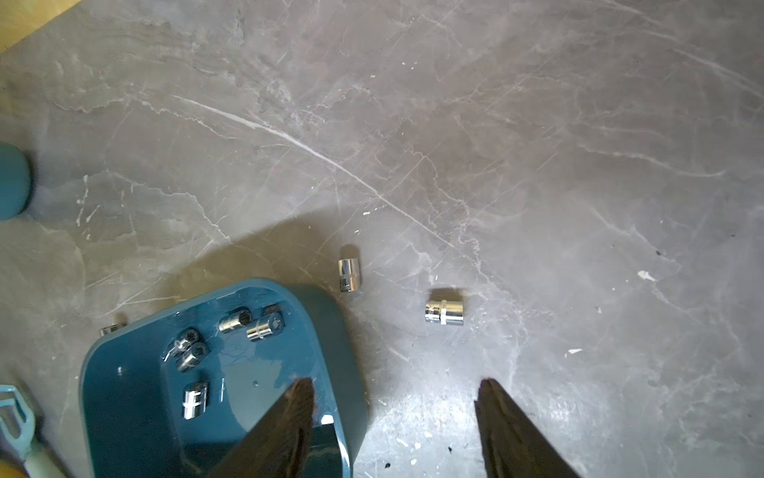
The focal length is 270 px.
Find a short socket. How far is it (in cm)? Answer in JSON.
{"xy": [444, 312], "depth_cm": 20.5}
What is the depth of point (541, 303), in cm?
20.2
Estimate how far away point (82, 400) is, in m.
0.233
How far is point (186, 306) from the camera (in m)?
0.207
